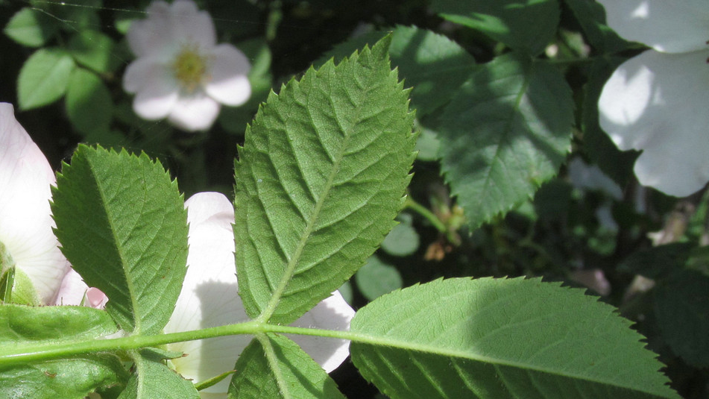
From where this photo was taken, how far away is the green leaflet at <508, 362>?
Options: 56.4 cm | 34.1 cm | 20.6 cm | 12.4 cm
12.4 cm
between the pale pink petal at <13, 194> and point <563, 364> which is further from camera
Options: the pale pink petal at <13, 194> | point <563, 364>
the pale pink petal at <13, 194>
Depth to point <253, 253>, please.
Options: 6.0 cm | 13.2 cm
13.2 cm
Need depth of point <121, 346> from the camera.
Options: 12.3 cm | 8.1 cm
12.3 cm
